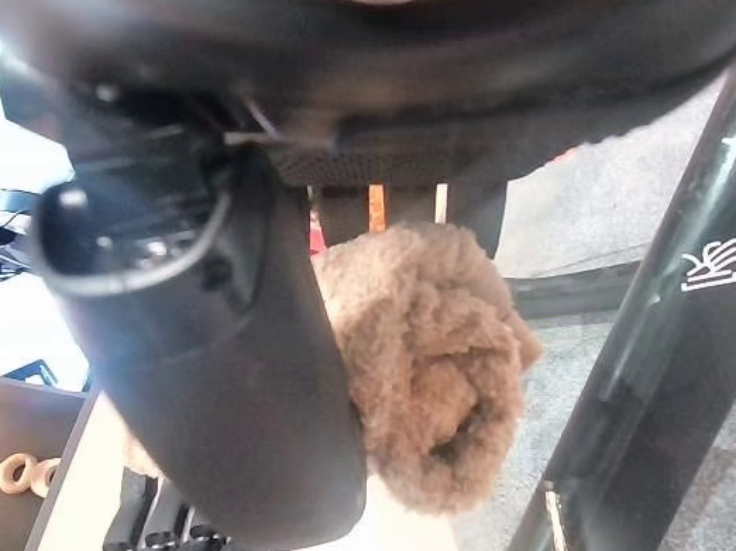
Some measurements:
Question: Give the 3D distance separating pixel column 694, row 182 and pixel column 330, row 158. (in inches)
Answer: 9.5in.

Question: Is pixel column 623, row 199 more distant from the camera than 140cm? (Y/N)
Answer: N.

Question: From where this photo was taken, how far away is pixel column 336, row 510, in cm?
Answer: 7.6cm.

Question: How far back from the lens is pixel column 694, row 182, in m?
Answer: 0.225m.

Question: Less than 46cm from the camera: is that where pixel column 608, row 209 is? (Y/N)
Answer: N.

